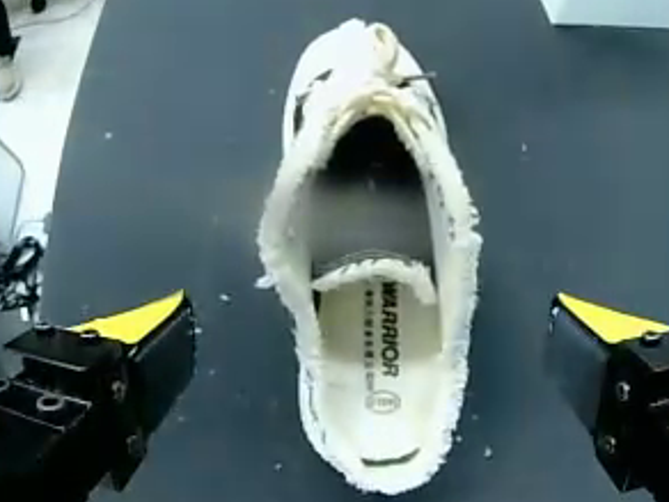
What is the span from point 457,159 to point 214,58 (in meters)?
0.185

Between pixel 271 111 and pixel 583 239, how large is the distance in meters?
0.224

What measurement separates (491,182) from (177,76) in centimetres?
22.8

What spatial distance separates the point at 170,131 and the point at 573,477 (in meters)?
0.336

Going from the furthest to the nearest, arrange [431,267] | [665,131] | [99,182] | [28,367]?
[665,131] → [99,182] → [431,267] → [28,367]

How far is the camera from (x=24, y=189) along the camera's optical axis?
38.07 inches

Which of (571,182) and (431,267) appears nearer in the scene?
(431,267)

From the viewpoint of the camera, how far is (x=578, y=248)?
0.946ft

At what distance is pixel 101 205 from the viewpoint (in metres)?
0.286

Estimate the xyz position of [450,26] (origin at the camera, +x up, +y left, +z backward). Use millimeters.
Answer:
(171, -89, -336)

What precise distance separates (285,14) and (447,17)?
12.8 cm

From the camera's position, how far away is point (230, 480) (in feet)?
0.804

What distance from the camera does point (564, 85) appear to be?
0.324 metres

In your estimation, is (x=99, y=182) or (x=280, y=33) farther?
(x=280, y=33)

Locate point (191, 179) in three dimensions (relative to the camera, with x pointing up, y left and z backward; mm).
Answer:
(42, 90, -293)

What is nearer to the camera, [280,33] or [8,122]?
[280,33]

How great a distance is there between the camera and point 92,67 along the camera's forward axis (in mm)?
316

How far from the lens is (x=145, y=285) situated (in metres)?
0.274

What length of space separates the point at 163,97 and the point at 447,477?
0.300 meters

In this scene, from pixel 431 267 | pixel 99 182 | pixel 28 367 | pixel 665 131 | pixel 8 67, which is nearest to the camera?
pixel 28 367

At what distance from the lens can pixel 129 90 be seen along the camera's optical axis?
12.23 inches

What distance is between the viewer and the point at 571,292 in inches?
11.02

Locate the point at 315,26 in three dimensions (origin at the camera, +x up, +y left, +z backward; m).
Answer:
(0.165, 0.017, -0.331)
